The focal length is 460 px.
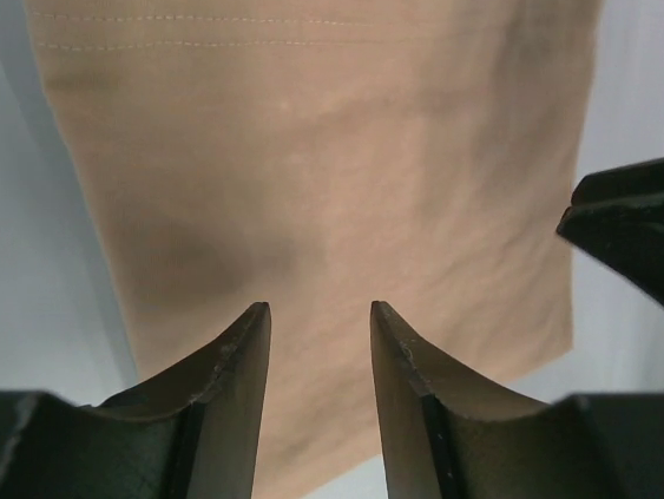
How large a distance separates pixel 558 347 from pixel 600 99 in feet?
0.491

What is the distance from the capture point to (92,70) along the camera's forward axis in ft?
0.412

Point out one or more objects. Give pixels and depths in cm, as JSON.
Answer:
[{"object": "tan t-shirt", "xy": [320, 150], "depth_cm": 17.0}]

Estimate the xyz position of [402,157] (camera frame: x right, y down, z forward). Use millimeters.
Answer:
(29, -38, 191)

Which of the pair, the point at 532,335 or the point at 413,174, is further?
the point at 532,335

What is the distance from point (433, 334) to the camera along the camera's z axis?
229mm

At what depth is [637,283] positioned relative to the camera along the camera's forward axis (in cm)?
16.4

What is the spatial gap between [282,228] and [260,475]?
0.101 metres

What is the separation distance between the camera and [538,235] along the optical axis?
0.257 m

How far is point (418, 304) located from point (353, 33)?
0.121 m

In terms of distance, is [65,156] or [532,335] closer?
[65,156]

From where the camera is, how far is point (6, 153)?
0.123 meters

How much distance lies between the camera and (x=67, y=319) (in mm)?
140

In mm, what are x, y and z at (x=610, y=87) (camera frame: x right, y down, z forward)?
(165, -96, 275)

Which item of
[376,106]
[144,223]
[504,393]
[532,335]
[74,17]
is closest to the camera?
[504,393]

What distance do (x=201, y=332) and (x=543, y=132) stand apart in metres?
0.193

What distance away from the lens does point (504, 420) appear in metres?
0.043

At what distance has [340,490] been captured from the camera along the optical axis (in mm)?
227
